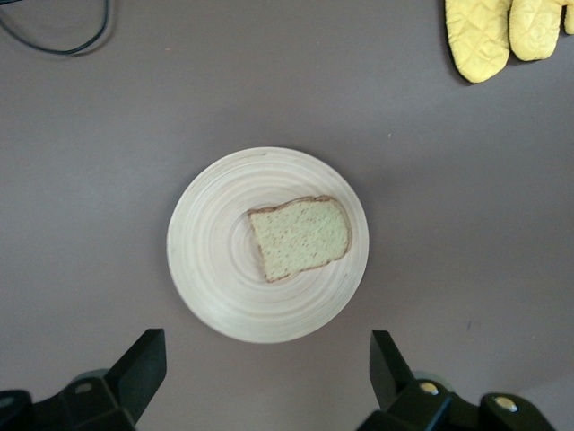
Give the 3D distance separating point (x=450, y=227) and point (x=42, y=393).
Answer:
approx 0.719 meters
what depth is point (x=42, y=393) at
Answer:
Approximately 0.545 meters.
whats closer to the camera point (x=211, y=318) or point (x=99, y=397)
Answer:
Looks like point (x=99, y=397).
